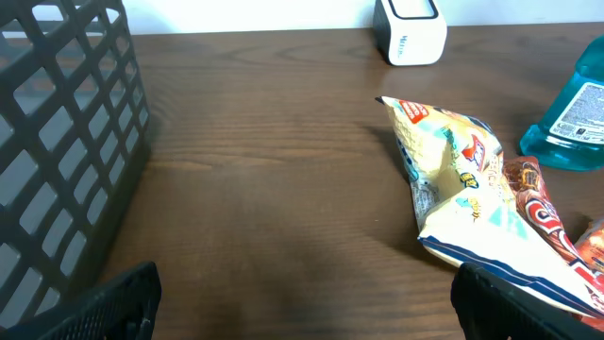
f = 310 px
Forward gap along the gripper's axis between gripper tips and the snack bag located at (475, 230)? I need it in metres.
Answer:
0.077 m.
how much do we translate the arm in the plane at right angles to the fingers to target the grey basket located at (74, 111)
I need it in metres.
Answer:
0.134 m left, 0.025 m up.
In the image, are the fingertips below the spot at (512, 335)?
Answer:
No.
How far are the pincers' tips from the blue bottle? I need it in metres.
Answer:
0.337 m.
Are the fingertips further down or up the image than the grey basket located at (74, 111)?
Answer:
Down.
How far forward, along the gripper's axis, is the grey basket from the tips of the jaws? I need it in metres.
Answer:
0.103 m.
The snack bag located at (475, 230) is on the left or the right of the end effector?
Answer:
Right.
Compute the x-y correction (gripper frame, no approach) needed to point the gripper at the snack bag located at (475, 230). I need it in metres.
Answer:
0.103 m right, 0.041 m down.
